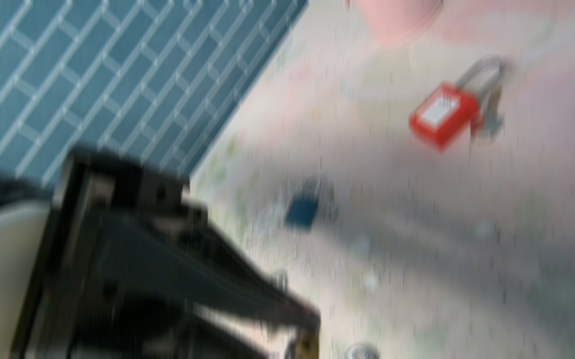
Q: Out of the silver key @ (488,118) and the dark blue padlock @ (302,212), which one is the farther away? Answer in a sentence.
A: Of the silver key @ (488,118) and the dark blue padlock @ (302,212), the one farther from the camera is the dark blue padlock.
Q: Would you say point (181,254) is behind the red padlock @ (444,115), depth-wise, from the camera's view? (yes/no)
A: No.
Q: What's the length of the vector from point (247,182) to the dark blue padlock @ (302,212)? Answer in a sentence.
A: Between point (247,182) and the dark blue padlock @ (302,212), the distance is 17.1 cm.
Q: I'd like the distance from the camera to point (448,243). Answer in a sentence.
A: The estimated depth of point (448,243) from the camera is 24.1 cm.
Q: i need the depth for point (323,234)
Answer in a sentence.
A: Relative to the camera, point (323,234) sits at a depth of 33.2 cm.
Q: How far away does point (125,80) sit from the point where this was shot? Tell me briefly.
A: Point (125,80) is at a depth of 63.5 cm.
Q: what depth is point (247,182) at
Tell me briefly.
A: Measured from the camera, point (247,182) is 50.1 cm away.
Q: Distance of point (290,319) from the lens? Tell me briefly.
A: The range from the camera to point (290,319) is 10.7 cm.
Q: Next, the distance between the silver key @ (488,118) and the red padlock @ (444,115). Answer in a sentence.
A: The actual distance between the silver key @ (488,118) and the red padlock @ (444,115) is close to 3.5 cm.
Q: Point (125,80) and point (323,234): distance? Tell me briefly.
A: The distance of point (125,80) from point (323,234) is about 53.6 cm.
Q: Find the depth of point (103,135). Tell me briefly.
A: Point (103,135) lies at roughly 63.4 cm from the camera.
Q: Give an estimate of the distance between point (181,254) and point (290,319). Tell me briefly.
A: The estimated distance from point (290,319) to point (181,254) is 4.4 cm.
